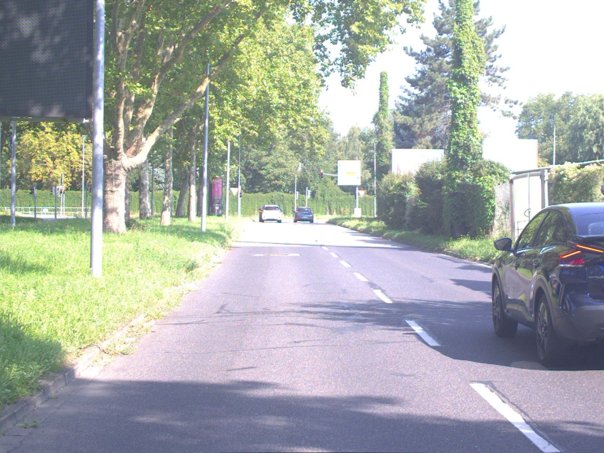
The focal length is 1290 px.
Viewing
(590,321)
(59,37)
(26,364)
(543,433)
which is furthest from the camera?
(59,37)

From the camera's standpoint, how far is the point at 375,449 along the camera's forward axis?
25.8 feet

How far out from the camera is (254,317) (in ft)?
55.6

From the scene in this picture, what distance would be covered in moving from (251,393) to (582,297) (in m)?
2.97

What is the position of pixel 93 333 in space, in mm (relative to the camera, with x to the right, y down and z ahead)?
(-2024, 1035, 12556)

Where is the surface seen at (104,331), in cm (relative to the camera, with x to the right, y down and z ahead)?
(-199, 104, 1298)

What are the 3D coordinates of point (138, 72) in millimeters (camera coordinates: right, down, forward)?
(-4571, -4285, 36176)

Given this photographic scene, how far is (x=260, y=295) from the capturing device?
2052 centimetres

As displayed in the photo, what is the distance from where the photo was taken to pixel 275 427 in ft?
28.4

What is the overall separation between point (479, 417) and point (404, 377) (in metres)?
2.10

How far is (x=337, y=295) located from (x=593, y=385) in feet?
33.6

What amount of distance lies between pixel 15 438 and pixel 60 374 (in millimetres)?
2312

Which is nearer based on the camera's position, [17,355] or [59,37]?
[17,355]

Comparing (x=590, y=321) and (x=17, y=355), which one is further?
(x=590, y=321)

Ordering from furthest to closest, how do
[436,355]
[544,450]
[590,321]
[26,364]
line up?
[436,355] → [590,321] → [26,364] → [544,450]

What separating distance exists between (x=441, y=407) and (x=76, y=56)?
8472 mm

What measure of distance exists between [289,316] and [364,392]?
6.71 meters

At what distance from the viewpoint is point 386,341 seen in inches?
548

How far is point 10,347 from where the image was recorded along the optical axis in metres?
10.1

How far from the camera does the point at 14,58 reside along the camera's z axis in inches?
630

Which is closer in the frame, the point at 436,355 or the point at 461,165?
the point at 436,355

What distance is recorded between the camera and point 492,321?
53.5 feet

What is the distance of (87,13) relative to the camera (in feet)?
53.0
